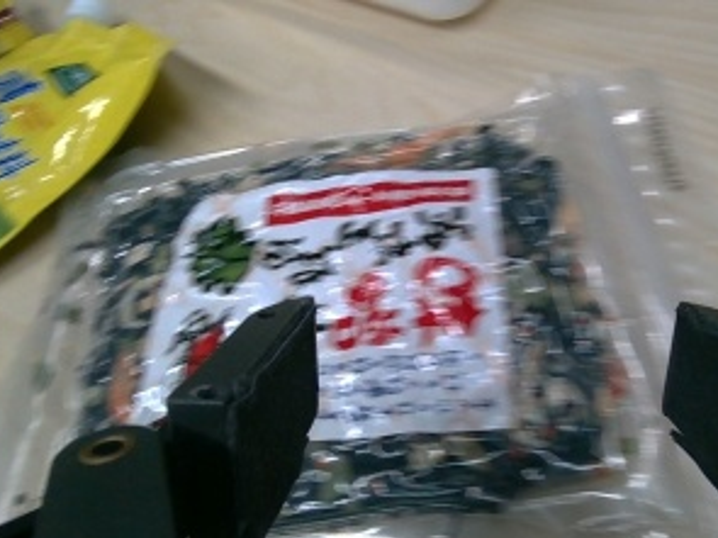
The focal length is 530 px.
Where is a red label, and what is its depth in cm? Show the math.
Location: (344, 200)
Edges: (267, 211), (469, 184)
Size in the image = sqrt((469 - 267)^2 + (211 - 184)^2) = 204 px
True size: about 7.6 cm
Distance from the camera = focal length * true size / size in the image = 530 * 7.6 / 204 = 19.7 cm
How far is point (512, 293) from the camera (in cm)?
16.3
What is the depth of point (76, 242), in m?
0.227
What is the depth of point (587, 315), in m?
0.162
